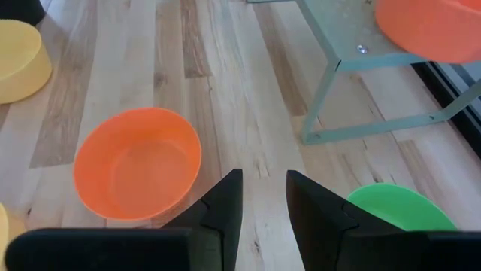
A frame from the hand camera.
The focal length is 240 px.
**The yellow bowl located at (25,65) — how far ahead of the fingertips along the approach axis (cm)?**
20.1 centimetres

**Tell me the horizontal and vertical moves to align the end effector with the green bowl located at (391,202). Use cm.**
13.1 centimetres right, 8.2 centimetres down

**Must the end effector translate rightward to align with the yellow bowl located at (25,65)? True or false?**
false

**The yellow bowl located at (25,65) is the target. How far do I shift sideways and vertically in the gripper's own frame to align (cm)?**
26.7 centimetres left, 3.6 centimetres up

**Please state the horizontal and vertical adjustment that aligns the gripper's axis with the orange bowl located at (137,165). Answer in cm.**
12.7 centimetres left, 6.8 centimetres down

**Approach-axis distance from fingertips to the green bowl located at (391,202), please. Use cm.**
9.7 centimetres

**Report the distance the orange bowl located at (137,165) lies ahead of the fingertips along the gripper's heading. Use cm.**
14.5 centimetres

